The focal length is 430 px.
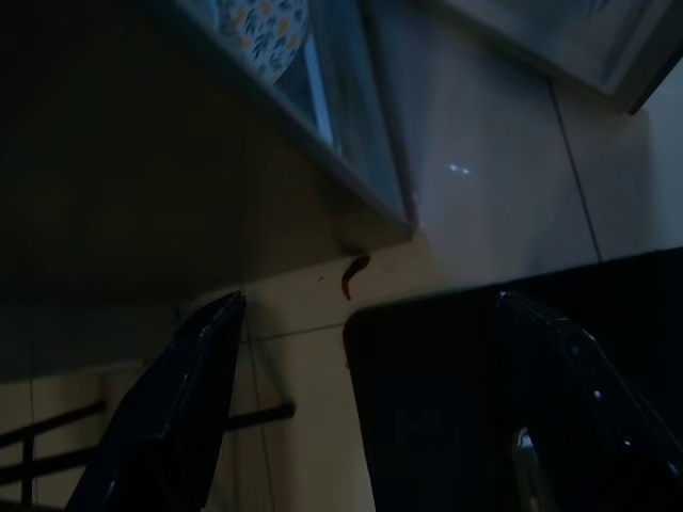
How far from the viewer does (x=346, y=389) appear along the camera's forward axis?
64.7cm

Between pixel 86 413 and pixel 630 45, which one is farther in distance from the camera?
pixel 86 413

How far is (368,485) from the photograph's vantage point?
0.624m

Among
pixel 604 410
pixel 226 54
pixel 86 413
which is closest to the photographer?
pixel 604 410

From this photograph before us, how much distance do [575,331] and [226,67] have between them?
0.517 ft

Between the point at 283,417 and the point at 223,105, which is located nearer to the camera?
the point at 223,105

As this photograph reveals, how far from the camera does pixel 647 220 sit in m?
0.521

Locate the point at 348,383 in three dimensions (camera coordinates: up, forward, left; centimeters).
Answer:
(-19.2, 64.6, -1.0)

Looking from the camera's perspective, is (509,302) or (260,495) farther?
(260,495)

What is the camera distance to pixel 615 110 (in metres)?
0.533

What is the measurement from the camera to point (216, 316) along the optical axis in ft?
0.301

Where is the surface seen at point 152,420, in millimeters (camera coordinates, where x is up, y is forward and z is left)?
(-26, 68, 30)

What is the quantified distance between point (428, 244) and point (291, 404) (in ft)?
1.075

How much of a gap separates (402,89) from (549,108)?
0.204 metres

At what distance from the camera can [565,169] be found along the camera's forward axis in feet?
1.827

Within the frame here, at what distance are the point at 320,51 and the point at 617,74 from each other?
12.62 inches

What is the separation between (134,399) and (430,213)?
569mm

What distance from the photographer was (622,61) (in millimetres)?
430

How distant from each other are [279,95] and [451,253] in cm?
43.4

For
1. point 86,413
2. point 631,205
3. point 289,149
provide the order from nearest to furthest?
point 289,149, point 631,205, point 86,413

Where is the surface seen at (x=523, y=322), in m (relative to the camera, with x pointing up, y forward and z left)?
(-0.015, 0.094, -0.040)

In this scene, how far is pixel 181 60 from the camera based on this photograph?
158mm

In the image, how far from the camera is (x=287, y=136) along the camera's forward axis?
0.231m
